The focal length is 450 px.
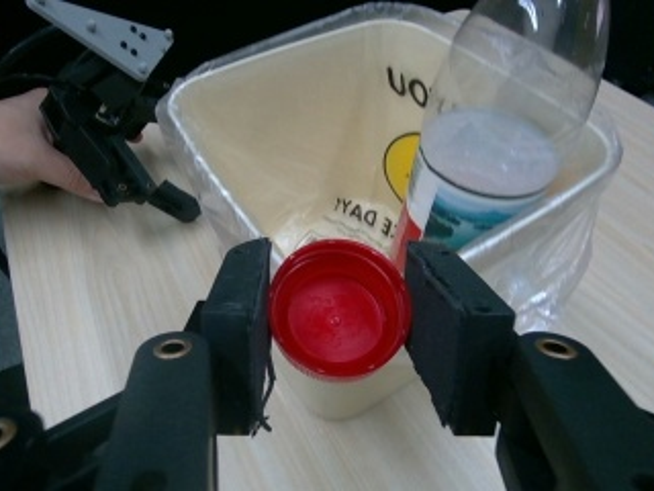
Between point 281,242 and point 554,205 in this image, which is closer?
point 554,205

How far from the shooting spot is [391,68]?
0.912 ft

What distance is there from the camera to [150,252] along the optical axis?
33.0 centimetres

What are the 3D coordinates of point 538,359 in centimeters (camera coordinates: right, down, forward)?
(3.1, 1.7, 6.7)

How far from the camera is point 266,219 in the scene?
1.020 ft

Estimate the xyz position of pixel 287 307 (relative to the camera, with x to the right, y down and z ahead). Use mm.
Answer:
(-8, 13, 92)

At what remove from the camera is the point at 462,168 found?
187 millimetres

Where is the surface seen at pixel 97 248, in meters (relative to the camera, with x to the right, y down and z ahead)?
(-0.177, 0.002, 0.330)

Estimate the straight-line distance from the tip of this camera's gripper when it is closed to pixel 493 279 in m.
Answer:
0.099

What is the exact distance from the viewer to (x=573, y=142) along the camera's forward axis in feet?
0.603

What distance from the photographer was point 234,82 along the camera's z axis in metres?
0.233

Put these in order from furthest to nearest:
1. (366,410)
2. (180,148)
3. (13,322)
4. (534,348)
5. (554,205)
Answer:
(13,322) > (366,410) > (180,148) > (554,205) > (534,348)

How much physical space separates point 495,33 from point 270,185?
0.555 ft

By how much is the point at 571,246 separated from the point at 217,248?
232mm

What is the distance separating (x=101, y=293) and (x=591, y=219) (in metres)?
0.298

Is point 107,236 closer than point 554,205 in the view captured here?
No

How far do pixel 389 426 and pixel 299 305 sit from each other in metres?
0.192

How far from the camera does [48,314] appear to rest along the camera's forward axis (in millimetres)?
293

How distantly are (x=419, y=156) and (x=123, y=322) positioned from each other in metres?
0.220

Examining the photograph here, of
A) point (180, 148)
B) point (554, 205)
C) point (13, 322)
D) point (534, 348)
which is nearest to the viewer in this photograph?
point (534, 348)

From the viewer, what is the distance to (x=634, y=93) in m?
1.516

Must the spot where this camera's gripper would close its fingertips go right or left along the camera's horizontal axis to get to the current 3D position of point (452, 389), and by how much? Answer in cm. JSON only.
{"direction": "right", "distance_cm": 1.9}

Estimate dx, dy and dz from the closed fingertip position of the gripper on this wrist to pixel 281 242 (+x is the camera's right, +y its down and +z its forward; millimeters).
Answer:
(-36, -9, 210)

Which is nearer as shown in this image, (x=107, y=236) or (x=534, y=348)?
(x=534, y=348)

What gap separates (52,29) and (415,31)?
0.238m

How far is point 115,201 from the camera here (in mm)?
291

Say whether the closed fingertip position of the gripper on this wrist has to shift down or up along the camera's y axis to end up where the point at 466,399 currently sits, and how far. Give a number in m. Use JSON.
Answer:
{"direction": "down", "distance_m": 0.020}
